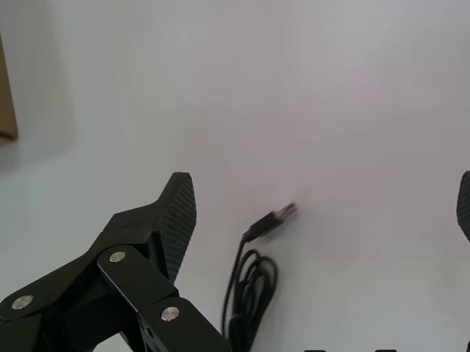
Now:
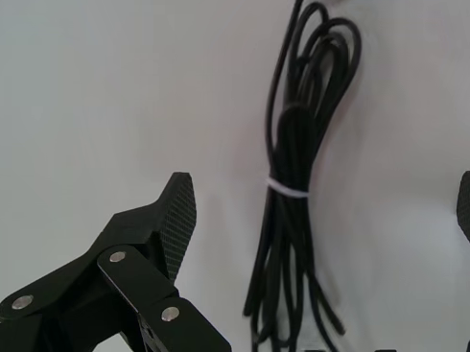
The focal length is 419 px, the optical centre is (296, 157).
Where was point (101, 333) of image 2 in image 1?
on the gripper
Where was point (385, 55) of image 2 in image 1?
[294, 281]
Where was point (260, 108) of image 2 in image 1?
[217, 312]
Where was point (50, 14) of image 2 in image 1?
[82, 242]
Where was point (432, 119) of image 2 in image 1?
[324, 323]
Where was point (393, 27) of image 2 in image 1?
[299, 264]
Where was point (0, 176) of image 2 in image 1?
hidden
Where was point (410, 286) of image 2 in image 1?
out of view
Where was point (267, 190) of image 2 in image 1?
out of view
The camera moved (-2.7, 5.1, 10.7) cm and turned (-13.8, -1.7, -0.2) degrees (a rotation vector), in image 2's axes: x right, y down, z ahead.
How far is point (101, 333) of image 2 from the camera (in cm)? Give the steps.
Match in image 1: it moves with the camera, so can't triangulate
Estimated depth ~ 10.3 cm
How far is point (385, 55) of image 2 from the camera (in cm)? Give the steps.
Match in image 1: (294, 281)
Lens distortion: small
With the camera's turn undone = (294, 281) rotated by (13.8, 1.7, 0.2) degrees = (306, 177)
Parallax in y = 177 - 55 = 122 px
Pixels from centre = 177 - 157 = 20 px
Depth = (focal length * move down - pixels from centre * move ahead) / parallax = (419 * 5.1 - 20 * 10.7) / 122 = (2136.9 - 214) / 122 = 1922.9 / 122 = 15.8 cm
